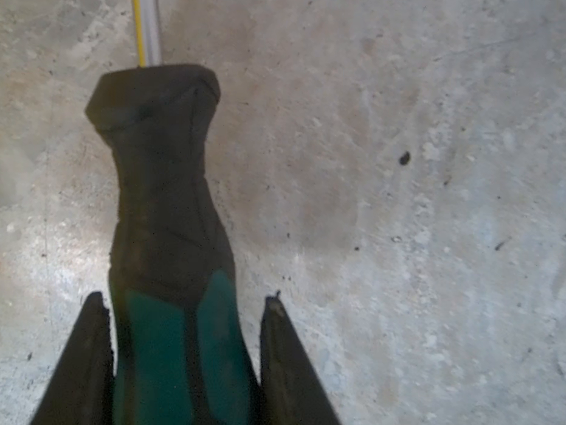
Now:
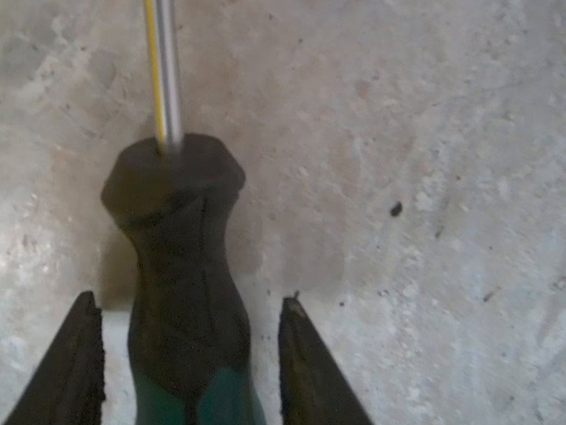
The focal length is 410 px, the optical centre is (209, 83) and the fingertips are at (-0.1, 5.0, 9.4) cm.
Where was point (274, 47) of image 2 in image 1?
[286, 9]
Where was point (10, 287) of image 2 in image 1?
[62, 223]
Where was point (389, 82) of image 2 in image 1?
[392, 39]
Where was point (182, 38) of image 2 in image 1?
[206, 0]
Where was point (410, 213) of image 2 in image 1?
[418, 162]
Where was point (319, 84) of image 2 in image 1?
[328, 41]
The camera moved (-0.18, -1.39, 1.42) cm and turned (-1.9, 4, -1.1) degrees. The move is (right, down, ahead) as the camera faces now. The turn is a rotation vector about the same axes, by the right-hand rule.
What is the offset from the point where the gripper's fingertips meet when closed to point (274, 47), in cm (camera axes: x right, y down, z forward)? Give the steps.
In image 1: (286, 9)
Lens distortion: small
Corrected for the turn = (286, 9) rotated by (1.9, -4, 1.1) degrees = (259, -3)
Shift in y = -3 - 47 = -50 px
Pixels from centre = -3 - 83 = -86 px
Depth = (focal length × move down - pixels from centre × move ahead) / shift = (410 × (-1.39) - (-86) × 1.42) / (-50) = (-569.9 - (-122.12)) / (-50) = -447.78 / (-50) = 9.0 cm
Right of the camera = (x - centre x) × depth / focal length = (274 - 209) × 9.0 / 410 = 1.4 cm
Down from the camera = (y - centre y) × depth / focal length = (47 - 83) × 9.0 / 410 = -0.8 cm
From the fingertips = (right, down, depth) - fingertips = (1.4, -0.8, 9.0) - (-0.1, 5.0, 9.4) = (1.5, -5.8, -0.4) cm
Is that point where the fingertips would close? no
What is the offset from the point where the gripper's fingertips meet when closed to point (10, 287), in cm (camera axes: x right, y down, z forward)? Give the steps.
In image 1: (62, 223)
Lens distortion: small
Corrected for the turn = (62, 223) rotated by (1.9, -4, 1.1) degrees = (28, 209)
Shift in y = 209 - 287 = -78 px
Pixels from centre = 209 - 83 = 126 px
Depth = (focal length × move down - pixels from centre × move ahead) / shift = (410 × (-1.39) - 126 × 1.42) / (-78) = (-569.9 - 178.92) / (-78) = -748.82 / (-78) = 9.6 cm
Right of the camera ≈ -4.6 cm
Down from the camera ≈ 4.4 cm
From the fingertips = (right, down, depth) - fingertips = (-4.6, 4.4, 9.6) - (-0.1, 5.0, 9.4) = (-4.5, -0.6, 0.2) cm
Is that point where the fingertips would close? maybe
